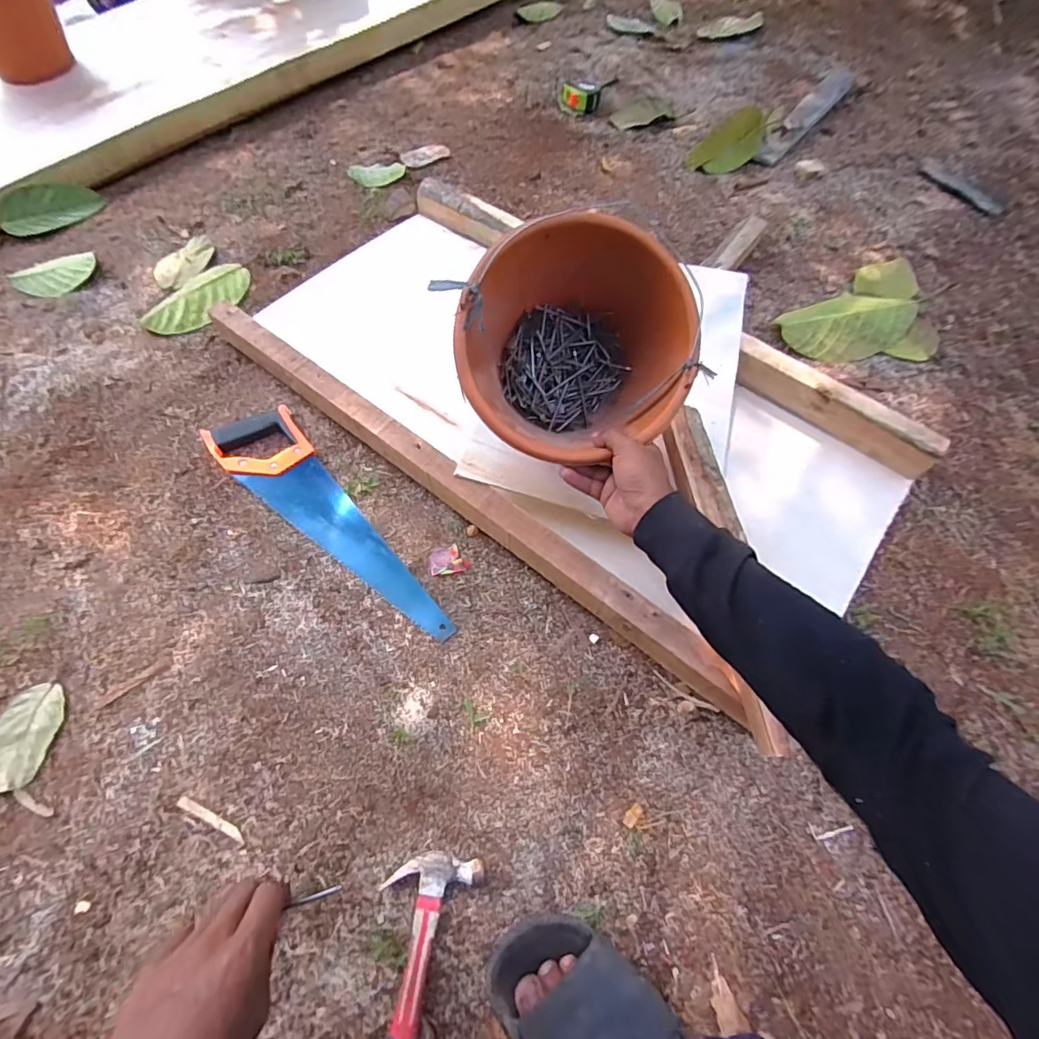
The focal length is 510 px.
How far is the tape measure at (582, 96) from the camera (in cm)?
120.6
